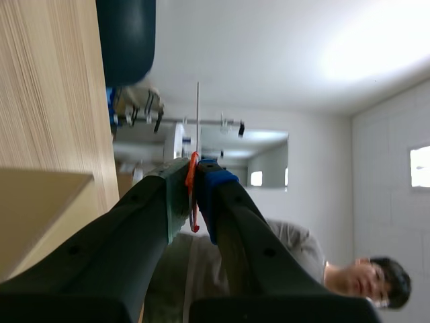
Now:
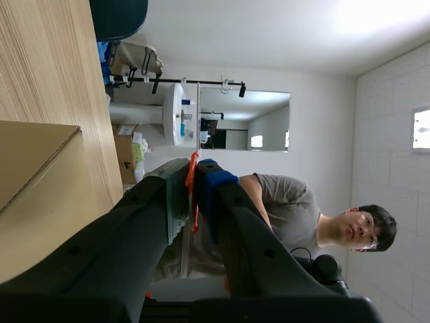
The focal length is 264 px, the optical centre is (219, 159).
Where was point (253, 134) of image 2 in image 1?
[253, 171]
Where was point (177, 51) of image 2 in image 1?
[179, 93]
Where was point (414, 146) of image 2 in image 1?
[413, 184]
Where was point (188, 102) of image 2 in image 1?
[189, 141]
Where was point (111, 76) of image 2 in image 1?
[115, 115]
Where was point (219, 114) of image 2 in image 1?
[219, 152]
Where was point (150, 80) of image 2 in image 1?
[153, 120]
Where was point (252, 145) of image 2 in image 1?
[252, 182]
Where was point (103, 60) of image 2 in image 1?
[109, 101]
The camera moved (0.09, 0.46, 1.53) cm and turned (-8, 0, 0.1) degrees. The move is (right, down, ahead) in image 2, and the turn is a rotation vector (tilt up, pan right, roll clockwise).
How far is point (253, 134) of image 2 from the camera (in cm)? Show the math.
Same point in image 1: (253, 171)
Lens distortion: small
With the camera's turn undone = (253, 171) rotated by (8, 0, -0.1) degrees = (253, 134)
Parallax in x = 253 - 253 = 0 px, too small to triangulate
Depth ~ 273.3 cm
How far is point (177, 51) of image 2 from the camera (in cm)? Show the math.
Same point in image 1: (179, 93)
Lens distortion: small
With the camera's turn undone = (179, 93) rotated by (8, 0, -0.1) degrees = (177, 52)
Parallax in y = 52 - 51 = 1 px, too small to triangulate
Depth ~ 214.8 cm
